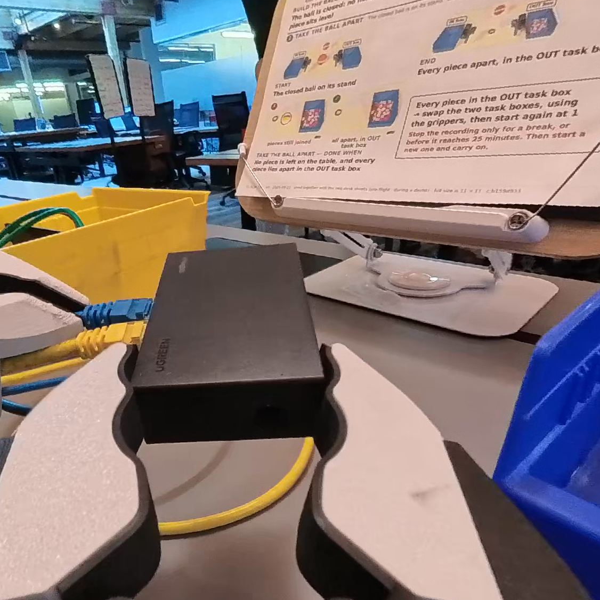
Prompt: From where the camera is, is pixel (289, 252) the more distant one compared to pixel (563, 145)? Return a boolean.
Response: false

Prompt: Pick the nearer of pixel (589, 575) and the yellow bin at pixel (106, 229).
Response: pixel (589, 575)

Prompt: Compare the depth of pixel (444, 66) and pixel (62, 335). Which is farther?
Response: pixel (444, 66)

